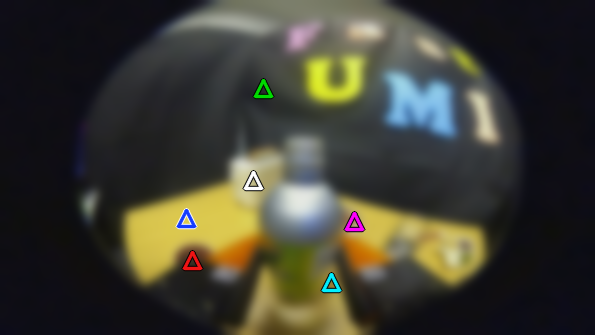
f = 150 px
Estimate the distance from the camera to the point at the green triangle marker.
Roughly 72.5 cm from the viewpoint.
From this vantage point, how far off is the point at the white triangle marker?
It's 39.7 cm away.
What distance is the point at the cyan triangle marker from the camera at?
18.0 cm.
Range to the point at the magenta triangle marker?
Roughly 34.7 cm.
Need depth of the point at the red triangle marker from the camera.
Estimated at 6.2 cm.
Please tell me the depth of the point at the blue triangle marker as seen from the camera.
I'd estimate 32.6 cm.
